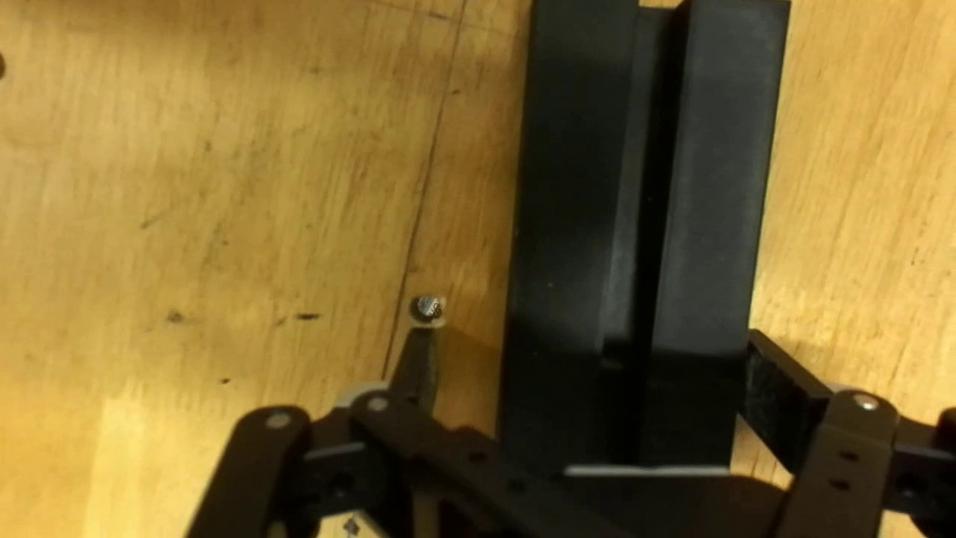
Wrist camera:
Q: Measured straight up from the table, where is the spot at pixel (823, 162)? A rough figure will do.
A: 0 millimetres
